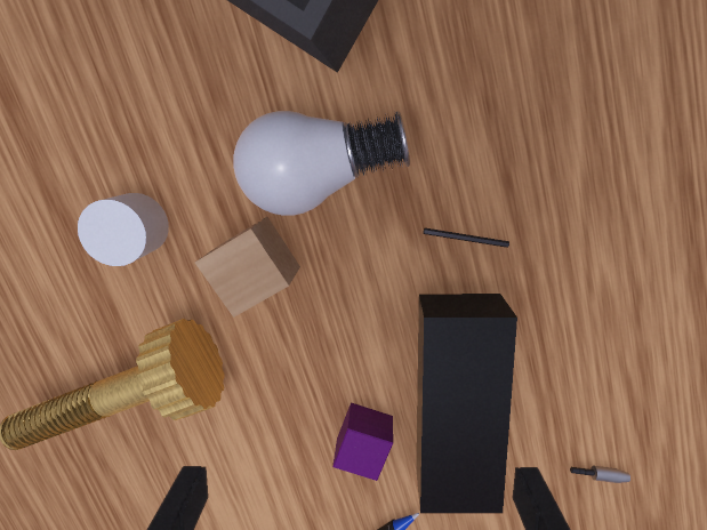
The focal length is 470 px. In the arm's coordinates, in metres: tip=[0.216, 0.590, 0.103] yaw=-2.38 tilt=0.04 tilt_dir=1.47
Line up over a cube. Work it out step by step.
Cube: at (249, 267)
Going straight down, the gripper lands at: (373, 298)
Offset right in the picture ≈ -0.058 m
Offset up in the picture ≈ 0.025 m
Picture right, in the arm's axes = (cos(yaw), sin(yaw)) = (cos(-2.38), sin(-2.38)) = (-0.724, -0.690)
Picture up, in the arm's axes = (-sin(yaw), cos(yaw)) = (0.690, -0.724)
Move = offset right * picture right + offset up * picture up = -0.058 * (-0.724, -0.690) + 0.025 * (0.690, -0.724) = (0.059, 0.022) m
Goal = tip + move = (0.216, 0.590) + (0.059, 0.022) = (0.275, 0.612) m
Distance to move = sqrt(0.059^2 + 0.022^2) = 0.063 m
Already lined up (within 0.02 m)? 0.063 >= 0.02, so no
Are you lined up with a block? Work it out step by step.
Block: at (464, 401)
Going straight down, the gripper lands at: (373, 298)
Offset right in the picture ≈ 0.048 m
Offset up in the picture ≈ -0.041 m
Picture right, in the arm's axes = (cos(yaw), sin(yaw)) = (cos(-2.38), sin(-2.38)) = (-0.724, -0.690)
Picture up, in the arm's axes = (-sin(yaw), cos(yaw)) = (0.690, -0.724)
Move = offset right * picture right + offset up * picture up = 0.048 * (-0.724, -0.690) + (-0.041) * (0.690, -0.724) = (-0.063, -0.003) m
Goal = tip + move = (0.216, 0.590) + (-0.063, -0.003) = (0.153, 0.587) m
Distance to move = sqrt((-0.063)^2 + (-0.003)^2) = 0.063 m
Lined up (within 0.02 m)? 0.063 >= 0.02, so no
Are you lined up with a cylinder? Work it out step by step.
Cylinder: at (122, 229)
Going straight down, the gripper lands at: (373, 298)
Offset right in the picture ≈ -0.119 m
Offset up in the picture ≈ 0.040 m
Picture right, in the arm's axes = (cos(yaw), sin(yaw)) = (cos(-2.38), sin(-2.38)) = (-0.724, -0.690)
Picture up, in the arm's axes = (-sin(yaw), cos(yaw)) = (0.690, -0.724)
Move = offset right * picture right + offset up * picture up = -0.119 * (-0.724, -0.690) + 0.040 * (0.690, -0.724) = (0.114, 0.053) m
Goal = tip + move = (0.216, 0.590) + (0.114, 0.053) = (0.330, 0.643) m
Distance to move = sqrt(0.114^2 + 0.053^2) = 0.126 m
Lined up (within 0.02 m)? 0.126 >= 0.02, so no
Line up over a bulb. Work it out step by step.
Bulb: at (311, 158)
Going straight down, the gripper lands at: (373, 298)
Offset right in the picture ≈ -0.027 m
Offset up in the picture ≈ 0.076 m
Picture right, in the arm's axes = (cos(yaw), sin(yaw)) = (cos(-2.38), sin(-2.38)) = (-0.724, -0.690)
Picture up, in the arm's axes = (-sin(yaw), cos(yaw)) = (0.690, -0.724)
Move = offset right * picture right + offset up * picture up = -0.027 * (-0.724, -0.690) + 0.076 * (0.690, -0.724) = (0.072, -0.036) m
Goal = tip + move = (0.216, 0.590) + (0.072, -0.036) = (0.288, 0.554) m
Distance to move = sqrt(0.072^2 + (-0.036)^2) = 0.080 m
Already lined up (within 0.02 m)? 0.080 >= 0.02, so no
